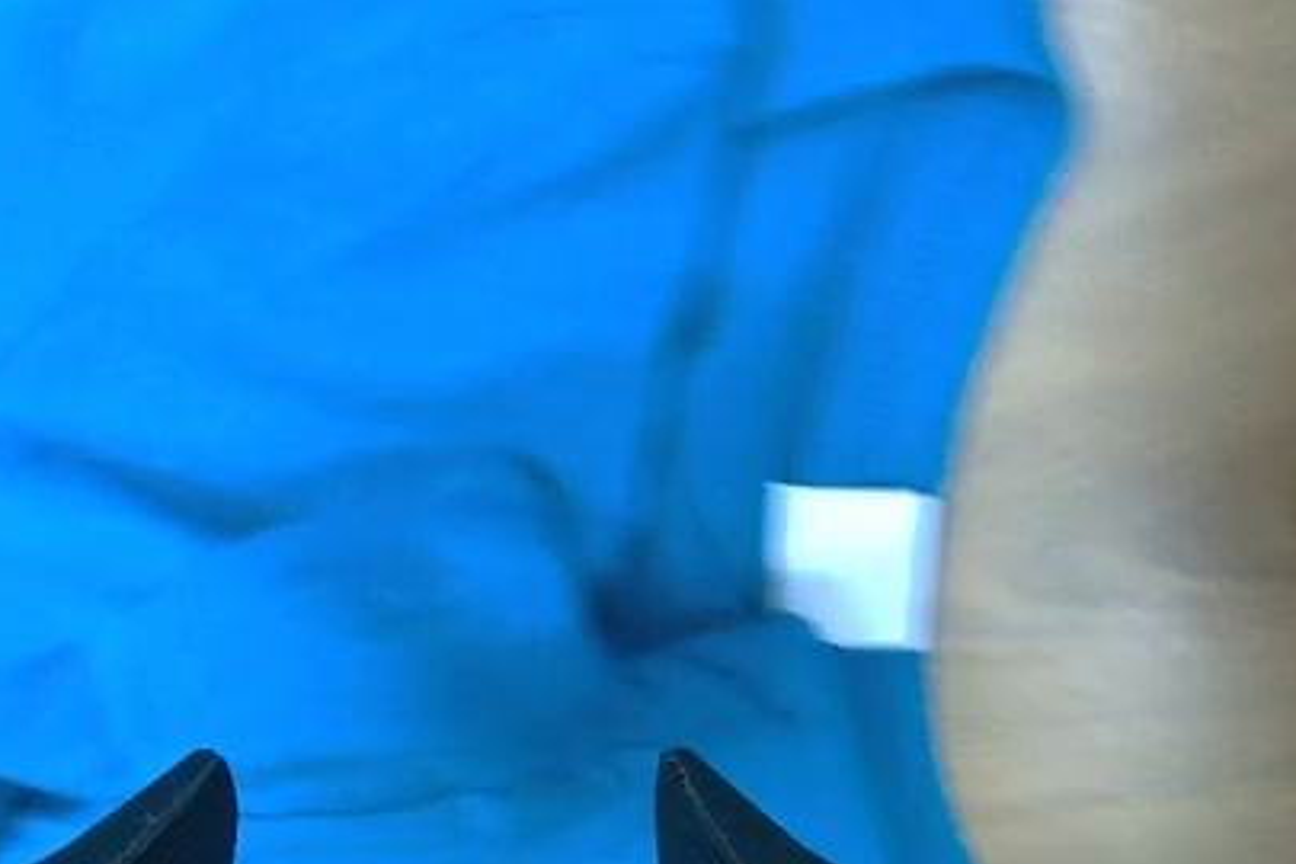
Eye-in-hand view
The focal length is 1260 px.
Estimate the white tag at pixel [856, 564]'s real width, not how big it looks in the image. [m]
Roughly 0.029 m.
